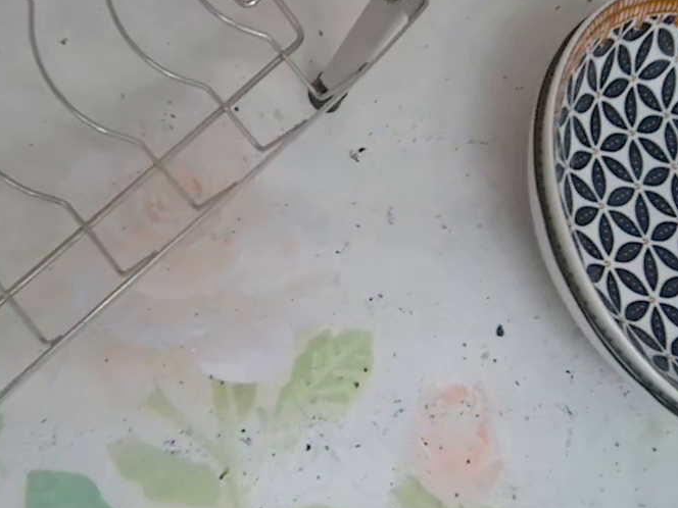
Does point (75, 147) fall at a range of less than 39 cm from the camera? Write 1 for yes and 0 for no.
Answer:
1
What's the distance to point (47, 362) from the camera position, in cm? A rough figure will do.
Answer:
24 cm.
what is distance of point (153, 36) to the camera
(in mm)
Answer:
297 mm.
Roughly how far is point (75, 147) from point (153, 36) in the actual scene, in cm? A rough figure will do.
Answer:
6 cm.
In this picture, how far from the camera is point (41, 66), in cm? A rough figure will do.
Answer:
27 cm.
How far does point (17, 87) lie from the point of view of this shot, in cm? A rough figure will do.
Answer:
26 cm.
